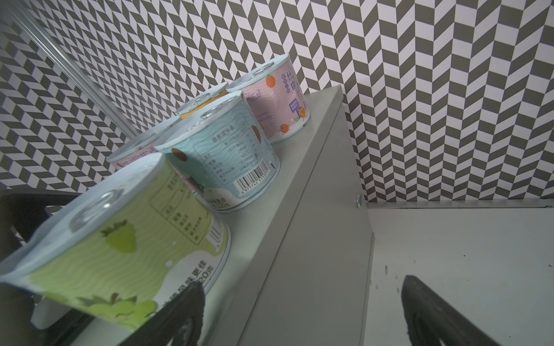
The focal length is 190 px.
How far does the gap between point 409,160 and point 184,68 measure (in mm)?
561

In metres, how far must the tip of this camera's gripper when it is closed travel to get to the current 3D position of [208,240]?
0.05

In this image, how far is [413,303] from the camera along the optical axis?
0.252 feet

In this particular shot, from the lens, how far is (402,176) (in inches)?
17.64

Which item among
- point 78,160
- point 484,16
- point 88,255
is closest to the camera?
point 88,255

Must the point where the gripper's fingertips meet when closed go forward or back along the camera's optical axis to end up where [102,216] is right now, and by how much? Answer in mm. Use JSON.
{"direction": "back", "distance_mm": 23}

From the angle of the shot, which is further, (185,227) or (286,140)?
(286,140)

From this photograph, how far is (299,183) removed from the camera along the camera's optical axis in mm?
157

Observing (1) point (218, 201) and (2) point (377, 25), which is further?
(2) point (377, 25)

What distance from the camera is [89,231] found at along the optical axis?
6.9 cm

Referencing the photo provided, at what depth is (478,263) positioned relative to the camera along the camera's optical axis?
1.082 ft

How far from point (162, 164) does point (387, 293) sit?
399mm

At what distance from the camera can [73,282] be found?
71 mm

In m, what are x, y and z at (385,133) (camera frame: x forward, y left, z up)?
(0.399, -0.196, 0.090)

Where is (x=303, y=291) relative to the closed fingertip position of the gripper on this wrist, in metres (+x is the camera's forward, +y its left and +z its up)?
(0.058, -0.012, -0.032)

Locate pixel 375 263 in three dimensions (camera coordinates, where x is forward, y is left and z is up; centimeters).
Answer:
(39.7, -17.4, -16.2)

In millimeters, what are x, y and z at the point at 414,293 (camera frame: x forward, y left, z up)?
(77, -49, -42)

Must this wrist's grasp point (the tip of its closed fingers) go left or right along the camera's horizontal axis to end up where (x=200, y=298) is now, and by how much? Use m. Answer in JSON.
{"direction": "left", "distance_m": 0.043}

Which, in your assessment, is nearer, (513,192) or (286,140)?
(286,140)

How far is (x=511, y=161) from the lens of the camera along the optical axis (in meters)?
0.35

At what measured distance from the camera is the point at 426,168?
16.34 inches

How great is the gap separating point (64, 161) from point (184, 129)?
730mm

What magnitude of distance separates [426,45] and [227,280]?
39.3 cm

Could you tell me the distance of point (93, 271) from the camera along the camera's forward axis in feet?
0.24

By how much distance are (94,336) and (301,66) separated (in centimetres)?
41.7

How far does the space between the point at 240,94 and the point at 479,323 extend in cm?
42.4

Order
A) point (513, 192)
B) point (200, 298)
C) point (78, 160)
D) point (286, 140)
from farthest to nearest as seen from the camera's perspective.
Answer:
1. point (78, 160)
2. point (513, 192)
3. point (286, 140)
4. point (200, 298)
